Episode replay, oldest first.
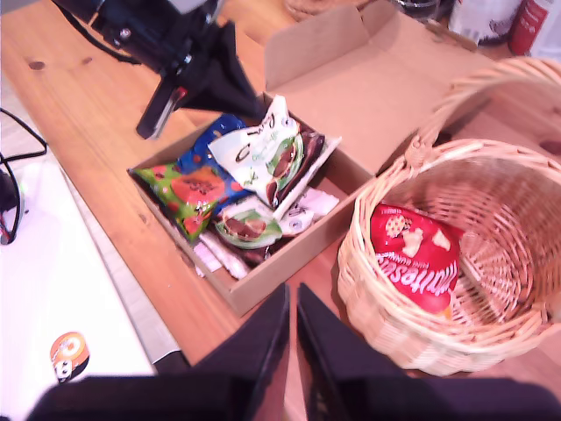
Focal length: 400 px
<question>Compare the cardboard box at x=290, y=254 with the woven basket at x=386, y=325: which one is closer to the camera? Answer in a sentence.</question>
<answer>That's the woven basket.</answer>
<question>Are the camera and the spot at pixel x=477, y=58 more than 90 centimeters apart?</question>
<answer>no</answer>
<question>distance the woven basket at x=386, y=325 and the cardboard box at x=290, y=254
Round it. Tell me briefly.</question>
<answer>Best guess: 12 centimeters.</answer>
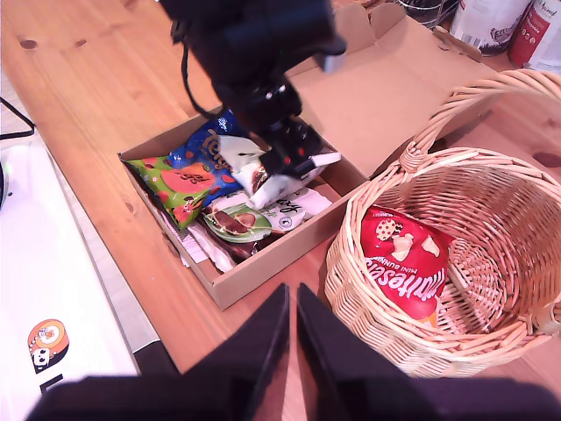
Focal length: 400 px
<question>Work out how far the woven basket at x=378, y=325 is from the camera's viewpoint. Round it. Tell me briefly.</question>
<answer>Depth: 30 centimeters.</answer>
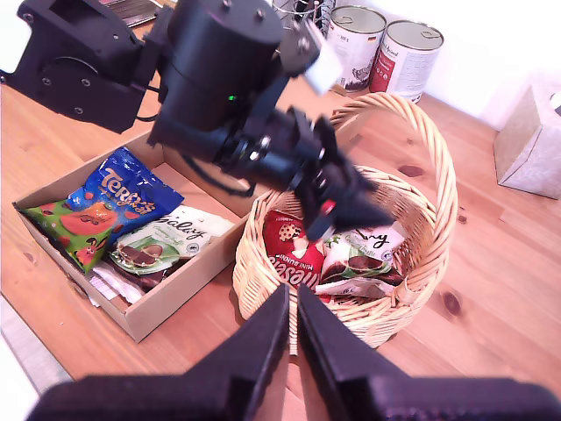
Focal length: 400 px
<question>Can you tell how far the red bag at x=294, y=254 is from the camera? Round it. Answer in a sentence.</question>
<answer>The red bag at x=294, y=254 sits about 43 centimeters away.</answer>
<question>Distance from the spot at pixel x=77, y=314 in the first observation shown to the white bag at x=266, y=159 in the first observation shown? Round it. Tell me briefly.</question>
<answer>About 26 centimeters.</answer>
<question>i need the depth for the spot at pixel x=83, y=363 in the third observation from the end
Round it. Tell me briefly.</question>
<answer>Roughly 39 centimeters from the viewpoint.</answer>
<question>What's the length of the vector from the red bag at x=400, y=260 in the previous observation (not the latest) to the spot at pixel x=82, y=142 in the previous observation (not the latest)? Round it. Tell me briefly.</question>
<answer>Straight line: 43 centimeters.</answer>
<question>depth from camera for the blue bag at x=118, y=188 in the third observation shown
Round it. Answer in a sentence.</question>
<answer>Its depth is about 49 centimeters.</answer>
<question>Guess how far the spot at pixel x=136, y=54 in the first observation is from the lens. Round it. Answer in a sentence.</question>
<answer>Its depth is about 30 centimeters.</answer>
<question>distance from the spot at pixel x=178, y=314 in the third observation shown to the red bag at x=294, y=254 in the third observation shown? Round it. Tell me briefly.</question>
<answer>Somewhere around 14 centimeters.</answer>
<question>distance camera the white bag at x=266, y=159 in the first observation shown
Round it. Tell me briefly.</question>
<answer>Around 45 centimeters.</answer>
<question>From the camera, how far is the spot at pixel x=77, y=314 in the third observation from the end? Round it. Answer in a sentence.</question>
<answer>It's roughly 42 centimeters from the lens.</answer>
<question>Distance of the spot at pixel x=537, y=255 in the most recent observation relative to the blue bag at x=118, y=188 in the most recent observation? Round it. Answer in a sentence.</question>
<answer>That's roughly 56 centimeters.</answer>
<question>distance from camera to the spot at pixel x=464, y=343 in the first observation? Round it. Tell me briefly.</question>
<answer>Approximately 28 centimeters.</answer>
